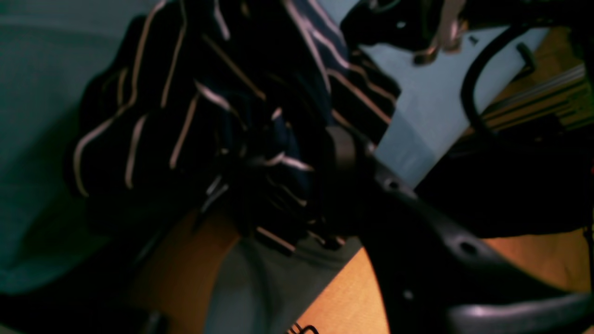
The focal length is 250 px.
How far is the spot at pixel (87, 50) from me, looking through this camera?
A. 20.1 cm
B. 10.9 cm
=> A. 20.1 cm
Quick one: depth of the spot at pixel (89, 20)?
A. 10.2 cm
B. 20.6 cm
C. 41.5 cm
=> B. 20.6 cm
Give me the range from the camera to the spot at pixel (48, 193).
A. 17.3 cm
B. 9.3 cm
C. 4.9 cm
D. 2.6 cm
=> A. 17.3 cm
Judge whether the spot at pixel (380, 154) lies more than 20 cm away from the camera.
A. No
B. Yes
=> B. Yes
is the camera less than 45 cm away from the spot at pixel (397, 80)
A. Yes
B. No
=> A. Yes
